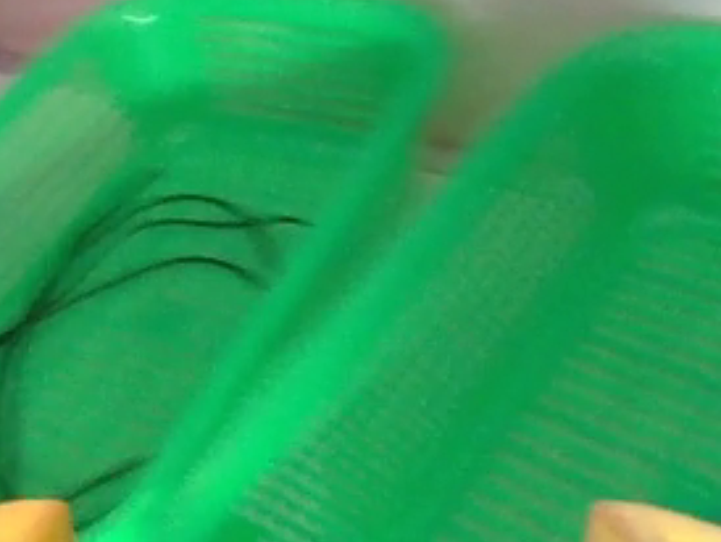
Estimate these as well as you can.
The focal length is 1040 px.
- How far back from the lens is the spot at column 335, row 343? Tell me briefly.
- About 16.3 inches.
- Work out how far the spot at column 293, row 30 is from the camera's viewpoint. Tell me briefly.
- Somewhere near 23.9 inches.
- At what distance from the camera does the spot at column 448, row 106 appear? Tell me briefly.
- Around 24.9 inches.
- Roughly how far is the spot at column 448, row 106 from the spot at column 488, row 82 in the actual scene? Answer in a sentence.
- It comes to 1.5 inches.
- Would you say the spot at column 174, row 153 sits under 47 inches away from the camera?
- Yep.
